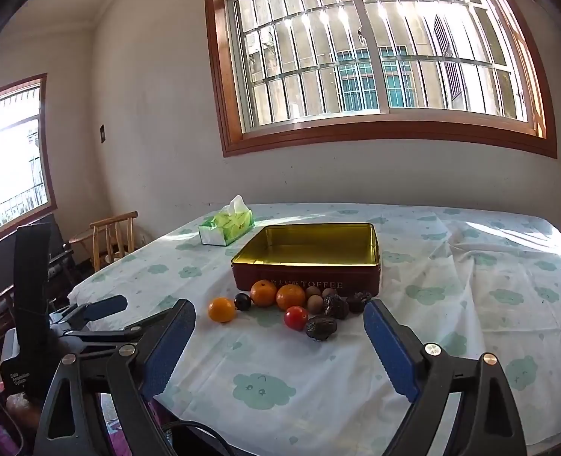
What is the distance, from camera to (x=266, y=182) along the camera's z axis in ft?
3.43

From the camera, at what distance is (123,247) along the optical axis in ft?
3.83

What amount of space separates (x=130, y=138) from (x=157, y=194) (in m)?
0.61

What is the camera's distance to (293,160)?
942 mm

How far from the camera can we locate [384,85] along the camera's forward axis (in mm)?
724

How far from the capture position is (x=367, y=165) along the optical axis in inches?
31.36

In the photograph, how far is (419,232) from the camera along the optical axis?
484 millimetres

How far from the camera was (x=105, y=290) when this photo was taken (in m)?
0.41

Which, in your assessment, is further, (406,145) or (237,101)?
(237,101)

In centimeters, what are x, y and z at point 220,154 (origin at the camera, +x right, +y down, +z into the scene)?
(-31.1, -38.5, 113.0)

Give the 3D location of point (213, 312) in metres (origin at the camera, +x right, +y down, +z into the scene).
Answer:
(-0.093, 0.116, 0.294)

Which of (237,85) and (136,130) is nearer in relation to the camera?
(237,85)

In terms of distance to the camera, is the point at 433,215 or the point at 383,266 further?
the point at 433,215

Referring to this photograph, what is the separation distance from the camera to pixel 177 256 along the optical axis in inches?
21.42

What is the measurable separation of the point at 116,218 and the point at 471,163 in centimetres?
176.8

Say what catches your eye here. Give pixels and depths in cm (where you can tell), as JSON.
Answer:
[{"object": "barred window", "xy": [374, 57]}, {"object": "wooden chair", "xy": [113, 232], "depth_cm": 118.5}]

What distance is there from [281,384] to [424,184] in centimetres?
79.1

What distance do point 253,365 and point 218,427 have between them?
0.09 m
